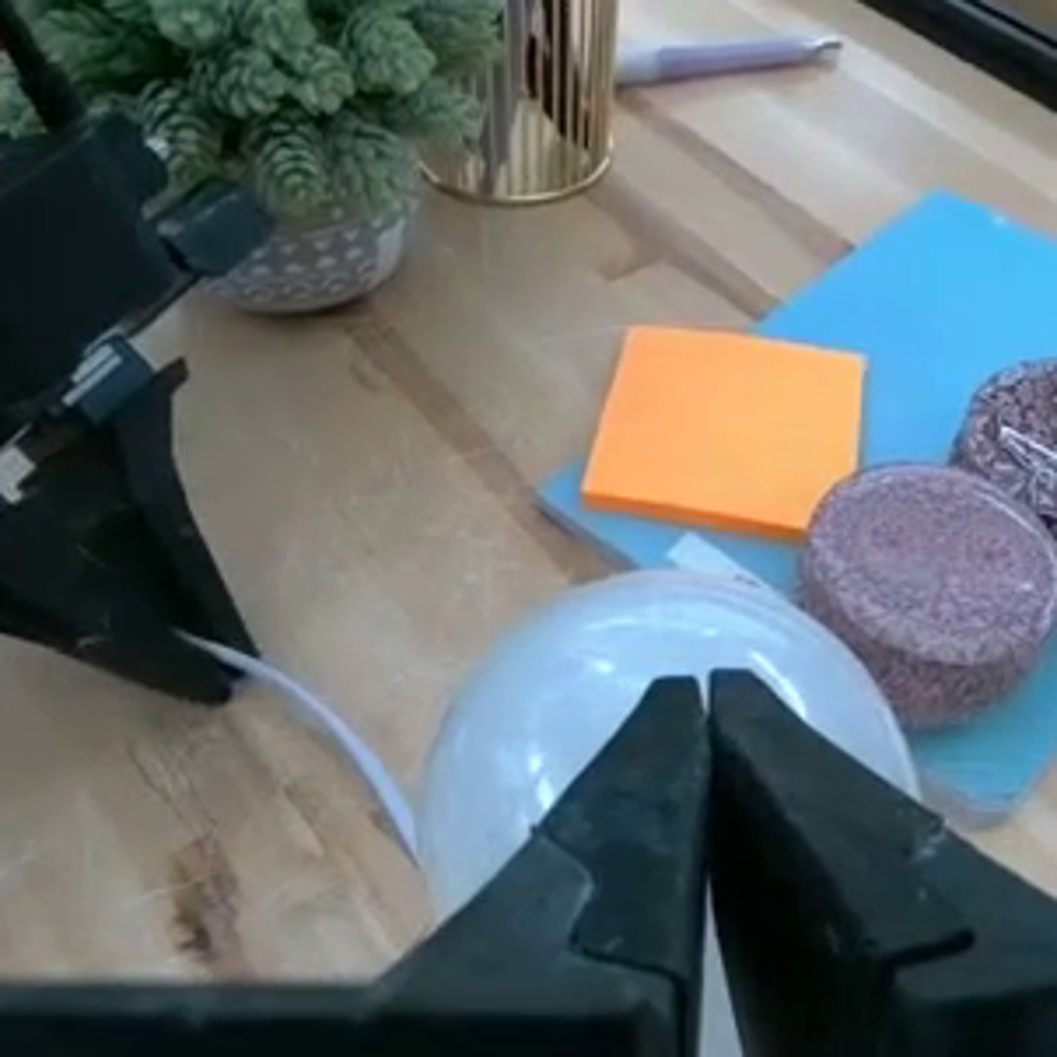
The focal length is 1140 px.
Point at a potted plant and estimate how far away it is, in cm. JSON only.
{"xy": [285, 40], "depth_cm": 29.0}
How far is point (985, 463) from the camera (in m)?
0.293
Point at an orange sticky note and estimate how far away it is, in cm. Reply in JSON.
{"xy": [729, 411], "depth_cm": 34.4}
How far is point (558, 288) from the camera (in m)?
0.395
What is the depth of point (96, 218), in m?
0.212
